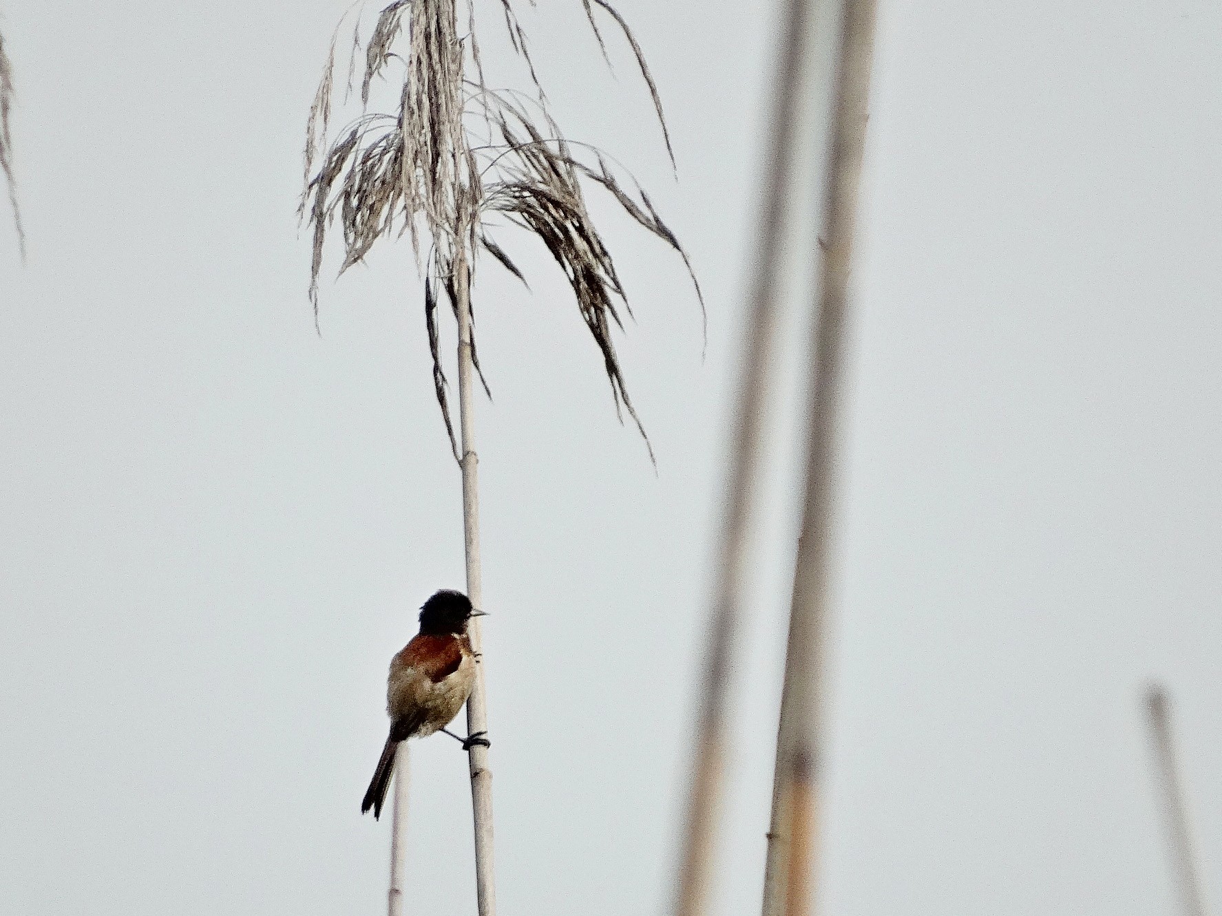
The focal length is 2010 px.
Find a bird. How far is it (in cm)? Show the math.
Position in the image: (427, 684)
Edges: (375, 818), (461, 594)
Size in pixels = √((461 − 375)² + (818 − 594)²) = 240 px
Real size ≈ 10.2 cm
Depth = focal length × real size ÷ size in pixels = 2010 × 10.2 ÷ 240 = 85.4 cm
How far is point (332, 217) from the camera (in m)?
0.784
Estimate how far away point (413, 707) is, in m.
0.846
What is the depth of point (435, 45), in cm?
75.9
